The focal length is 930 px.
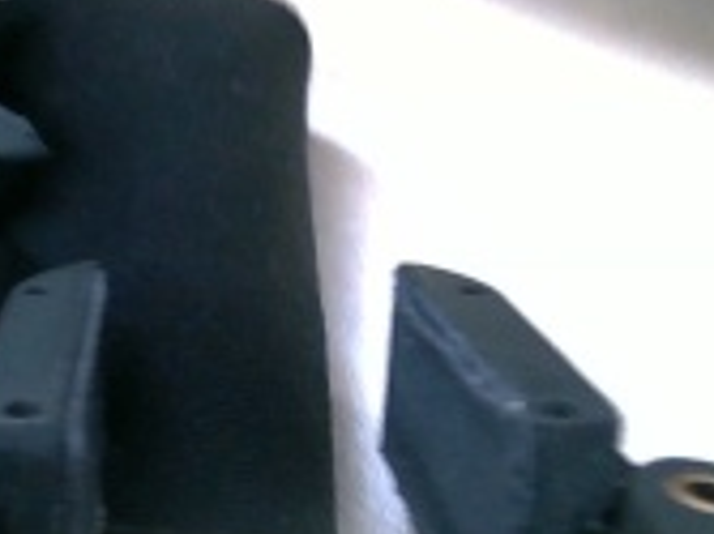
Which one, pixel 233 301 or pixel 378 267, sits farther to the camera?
pixel 378 267

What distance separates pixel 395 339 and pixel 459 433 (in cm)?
1.8

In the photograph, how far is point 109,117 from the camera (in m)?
0.117

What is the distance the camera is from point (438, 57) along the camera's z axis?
165mm

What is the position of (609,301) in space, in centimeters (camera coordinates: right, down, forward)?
(3.4, 0.5, 13.8)

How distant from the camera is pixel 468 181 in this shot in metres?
0.151

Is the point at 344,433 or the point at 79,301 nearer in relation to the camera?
the point at 79,301

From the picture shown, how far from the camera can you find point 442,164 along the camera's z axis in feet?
0.505

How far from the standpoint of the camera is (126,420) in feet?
0.314

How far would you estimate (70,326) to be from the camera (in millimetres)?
82

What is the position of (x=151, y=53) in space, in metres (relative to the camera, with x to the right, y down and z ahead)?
(-0.027, -0.028, 0.119)

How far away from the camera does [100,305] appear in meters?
0.090

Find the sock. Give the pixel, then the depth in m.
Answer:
(203, 262), 0.104 m

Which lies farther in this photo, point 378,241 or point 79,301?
point 378,241

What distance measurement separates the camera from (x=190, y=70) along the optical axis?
0.117 m

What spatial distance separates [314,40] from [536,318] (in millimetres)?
68
